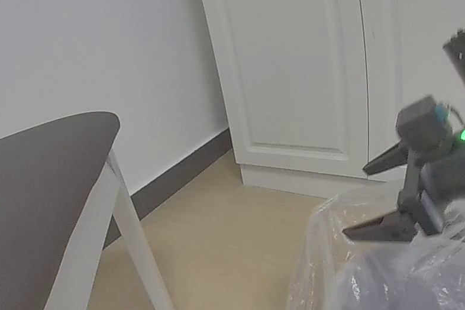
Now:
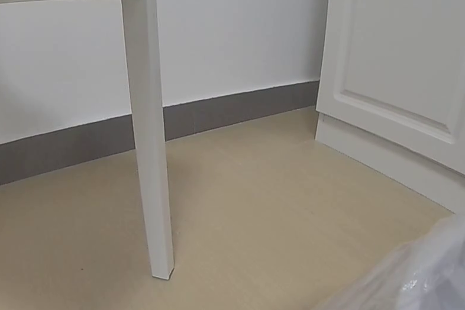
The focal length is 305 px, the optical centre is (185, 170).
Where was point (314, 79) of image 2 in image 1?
[223, 130]
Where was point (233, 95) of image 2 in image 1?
[166, 171]
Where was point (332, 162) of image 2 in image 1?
[264, 200]
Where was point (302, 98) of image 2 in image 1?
[219, 149]
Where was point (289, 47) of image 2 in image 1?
[197, 113]
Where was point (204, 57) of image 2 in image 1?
[134, 153]
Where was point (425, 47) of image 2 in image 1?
[304, 97]
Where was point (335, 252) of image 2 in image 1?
[291, 276]
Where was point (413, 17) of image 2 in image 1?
[290, 77]
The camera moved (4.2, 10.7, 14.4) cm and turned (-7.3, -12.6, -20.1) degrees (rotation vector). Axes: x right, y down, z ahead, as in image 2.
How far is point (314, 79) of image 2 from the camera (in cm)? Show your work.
Same point in image 1: (223, 130)
Lens distortion: too large to triangulate
Depth by eye: about 98.6 cm
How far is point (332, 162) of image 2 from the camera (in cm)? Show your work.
Same point in image 1: (264, 200)
Lens distortion: too large to triangulate
Depth by eye: about 69.0 cm
